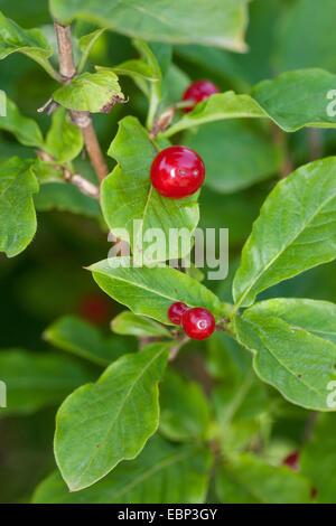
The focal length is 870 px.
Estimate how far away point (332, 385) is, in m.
0.142
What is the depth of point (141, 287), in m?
0.149
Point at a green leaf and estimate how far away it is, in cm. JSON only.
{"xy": [142, 478], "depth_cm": 18.4}
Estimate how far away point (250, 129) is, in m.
0.242
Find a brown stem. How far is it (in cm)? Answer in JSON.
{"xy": [78, 115], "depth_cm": 14.9}
